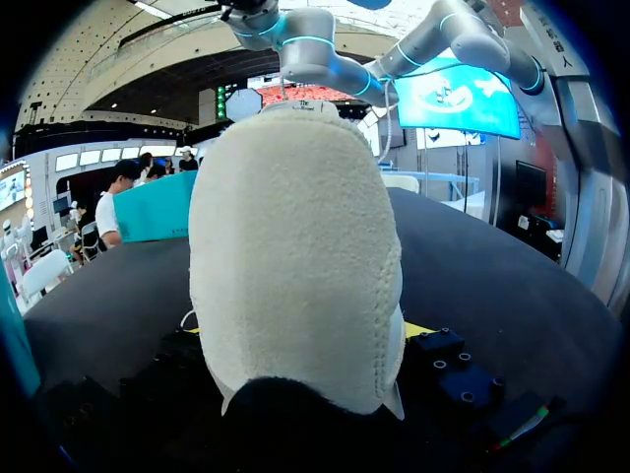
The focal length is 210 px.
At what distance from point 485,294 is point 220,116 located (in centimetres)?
756.5

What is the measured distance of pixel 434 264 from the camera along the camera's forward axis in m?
0.22

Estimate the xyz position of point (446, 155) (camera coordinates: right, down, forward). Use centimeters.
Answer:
(251.2, -162.4, 309.8)

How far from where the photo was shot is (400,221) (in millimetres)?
396

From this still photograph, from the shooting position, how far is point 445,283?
179mm

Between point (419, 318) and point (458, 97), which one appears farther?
point (458, 97)

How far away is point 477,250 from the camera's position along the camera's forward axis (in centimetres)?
23.6

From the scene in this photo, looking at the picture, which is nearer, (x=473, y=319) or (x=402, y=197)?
(x=473, y=319)

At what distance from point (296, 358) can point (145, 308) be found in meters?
0.22

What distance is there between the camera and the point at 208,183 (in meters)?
0.05

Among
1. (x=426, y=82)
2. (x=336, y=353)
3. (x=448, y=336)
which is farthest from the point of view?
(x=426, y=82)

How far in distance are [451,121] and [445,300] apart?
162.4cm

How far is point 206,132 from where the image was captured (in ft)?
19.04

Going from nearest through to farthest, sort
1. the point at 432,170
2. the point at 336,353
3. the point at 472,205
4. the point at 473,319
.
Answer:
the point at 336,353 → the point at 473,319 → the point at 472,205 → the point at 432,170

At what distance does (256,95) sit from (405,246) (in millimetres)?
5334

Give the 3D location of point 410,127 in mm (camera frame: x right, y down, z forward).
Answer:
(759, -883, 1314)

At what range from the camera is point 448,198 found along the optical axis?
2592 mm

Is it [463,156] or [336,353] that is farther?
[463,156]

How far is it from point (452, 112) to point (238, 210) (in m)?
1.76

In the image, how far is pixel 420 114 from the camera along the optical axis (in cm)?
122.4

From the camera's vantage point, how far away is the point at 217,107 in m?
5.32

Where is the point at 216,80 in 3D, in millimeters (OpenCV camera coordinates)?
(-3130, -5189, 4659)

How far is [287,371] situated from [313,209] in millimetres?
39
